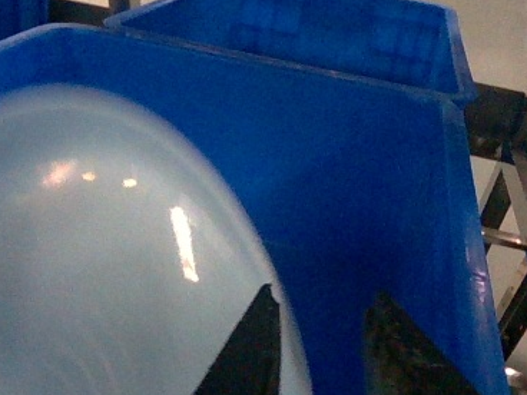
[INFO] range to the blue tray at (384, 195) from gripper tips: 14.4in
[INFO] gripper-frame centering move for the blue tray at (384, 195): right: 3.1in; down: 6.9in
